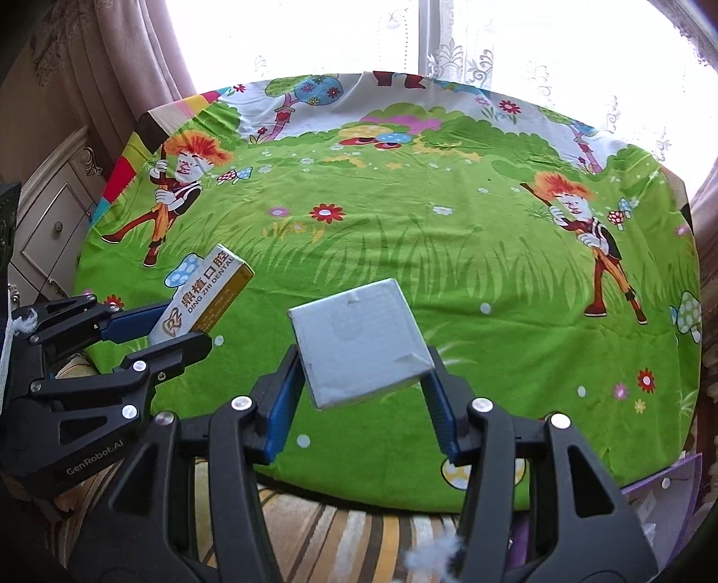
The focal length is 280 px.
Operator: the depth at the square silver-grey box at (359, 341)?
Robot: ~9.6 centimeters
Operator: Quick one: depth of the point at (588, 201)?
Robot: ~30.6 centimeters
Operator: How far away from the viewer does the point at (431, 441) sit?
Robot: ~16.4 centimeters
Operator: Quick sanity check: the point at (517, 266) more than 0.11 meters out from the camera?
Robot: yes
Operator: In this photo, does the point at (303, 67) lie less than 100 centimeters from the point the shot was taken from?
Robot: yes
